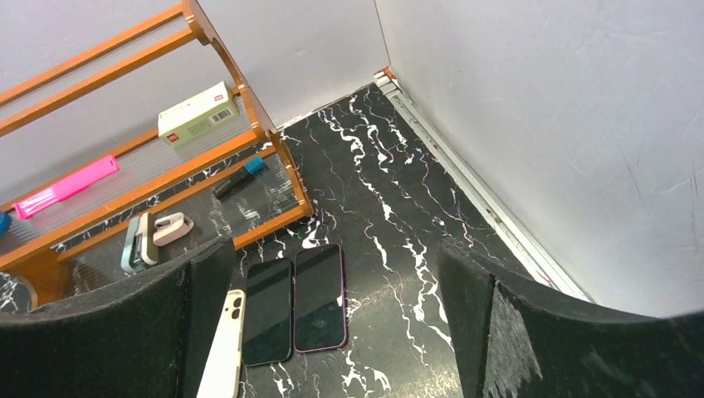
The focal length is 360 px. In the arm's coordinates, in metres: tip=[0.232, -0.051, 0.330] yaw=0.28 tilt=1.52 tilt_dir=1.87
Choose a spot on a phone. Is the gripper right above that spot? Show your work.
Phone: pixel (319, 288)
Going straight down, the gripper lands at: (432, 384)
Error right in the picture ≈ -0.136 m
Error up in the picture ≈ 0.130 m
Picture right, in the arm's axes = (cos(yaw), sin(yaw)) = (cos(0.28), sin(0.28)) = (0.961, 0.276)
Picture up, in the arm's axes = (-sin(yaw), cos(yaw)) = (-0.276, 0.961)
Move = error right × picture right + error up × picture up = -0.136 × (0.961, 0.276) + 0.130 × (-0.276, 0.961) = (-0.167, 0.087) m
Goal = tip + move = (0.232, -0.051) + (-0.167, 0.087) = (0.065, 0.036) m
Distance to move = √((-0.167)² + 0.087²) = 0.188 m
Lined up (within 0.02 m)? 0.188 ≥ 0.02, so no
